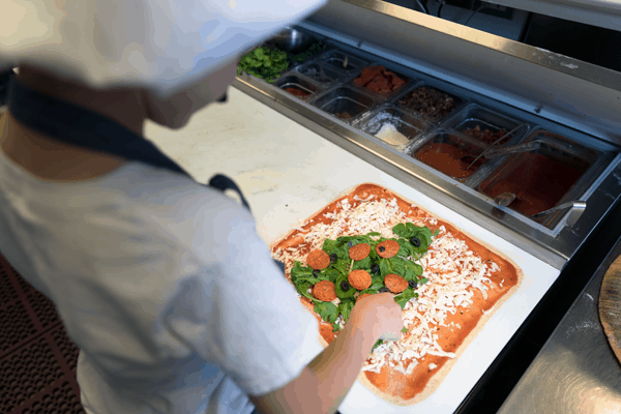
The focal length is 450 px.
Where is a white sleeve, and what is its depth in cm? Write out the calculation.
Location: (244, 306)
Opposite edges: (205, 211), (277, 387)
Size in pixels = √((277 − 205)² + (387 − 211)²) = 190 px
Real size ≈ 21.0 cm
Distance = focal length × real size / size in pixels = 450 × 21.0 / 190 = 49.7 cm
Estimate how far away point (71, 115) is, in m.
0.480
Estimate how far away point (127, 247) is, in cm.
47.4
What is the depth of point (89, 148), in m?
0.480
